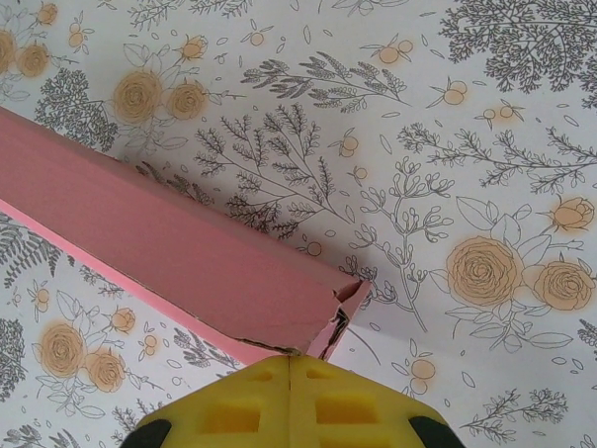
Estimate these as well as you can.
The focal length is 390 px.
**Seen from my wrist camera, is the box at (162, 247) above or below my line, and how far?**
Up by 0.015 meters

**In gripper-forward terms, how far away is the box at (162, 247) from the tips?**
0.038 meters

**How far do I need to slide sideways to line up with the box at (162, 247)?**
Left by 0.039 meters

